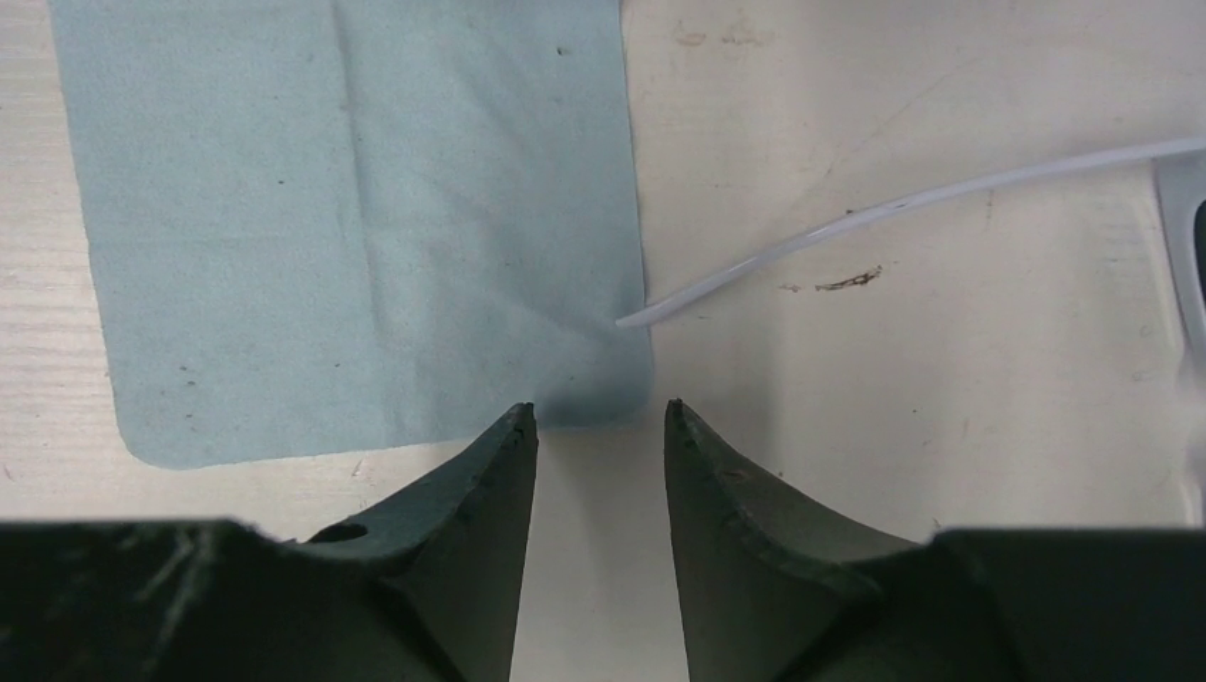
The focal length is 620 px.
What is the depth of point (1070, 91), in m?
0.15
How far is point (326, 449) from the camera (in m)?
0.15
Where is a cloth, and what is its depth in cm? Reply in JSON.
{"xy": [356, 213], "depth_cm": 15.0}
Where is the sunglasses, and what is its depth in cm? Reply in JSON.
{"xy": [910, 203], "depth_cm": 15.6}
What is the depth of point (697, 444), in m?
0.11
